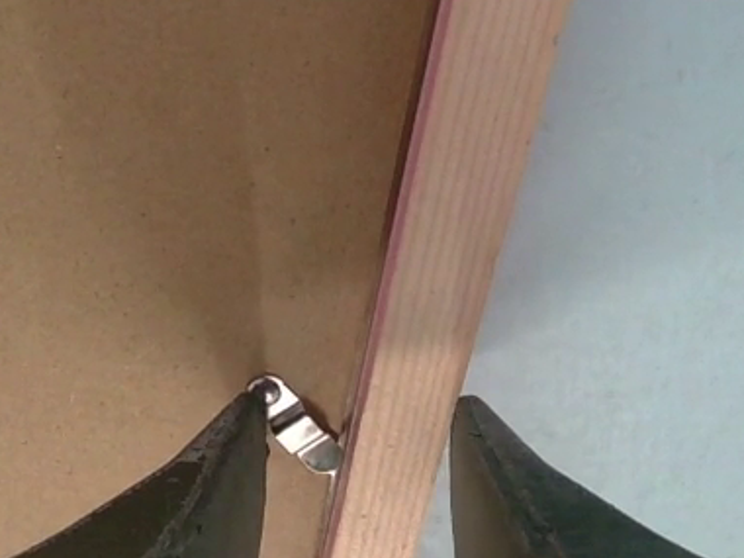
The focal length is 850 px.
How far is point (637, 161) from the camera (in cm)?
13.9
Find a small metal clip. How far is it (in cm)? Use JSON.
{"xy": [304, 437], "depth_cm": 15.7}
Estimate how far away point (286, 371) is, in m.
0.15
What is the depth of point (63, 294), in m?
0.14
